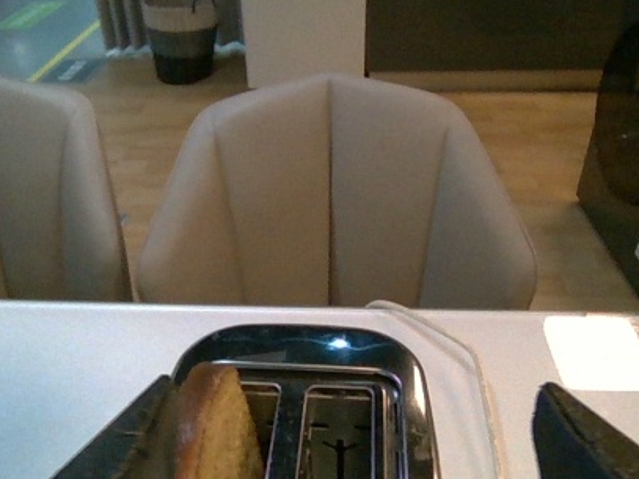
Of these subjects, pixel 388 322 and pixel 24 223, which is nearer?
pixel 388 322

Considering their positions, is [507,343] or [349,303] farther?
[349,303]

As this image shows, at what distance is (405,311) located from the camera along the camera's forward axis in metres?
0.691

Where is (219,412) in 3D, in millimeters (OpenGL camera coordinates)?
(-48, -82, -294)

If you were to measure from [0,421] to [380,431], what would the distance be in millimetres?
417

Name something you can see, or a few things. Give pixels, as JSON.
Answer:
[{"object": "basket", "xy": [179, 36]}]

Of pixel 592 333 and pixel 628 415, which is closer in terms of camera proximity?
pixel 628 415

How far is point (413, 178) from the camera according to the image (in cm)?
83.2

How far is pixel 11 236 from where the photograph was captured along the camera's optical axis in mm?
907

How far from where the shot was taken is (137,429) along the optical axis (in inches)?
3.22

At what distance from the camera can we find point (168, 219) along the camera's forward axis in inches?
30.33

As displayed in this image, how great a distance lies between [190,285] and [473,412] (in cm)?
38.0

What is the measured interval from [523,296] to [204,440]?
57.9cm

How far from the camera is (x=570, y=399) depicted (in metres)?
0.091

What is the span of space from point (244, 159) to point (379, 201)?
19.0cm

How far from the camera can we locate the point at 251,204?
2.750 ft

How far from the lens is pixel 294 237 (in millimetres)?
867

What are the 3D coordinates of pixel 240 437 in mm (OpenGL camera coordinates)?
(-42, -105, -328)
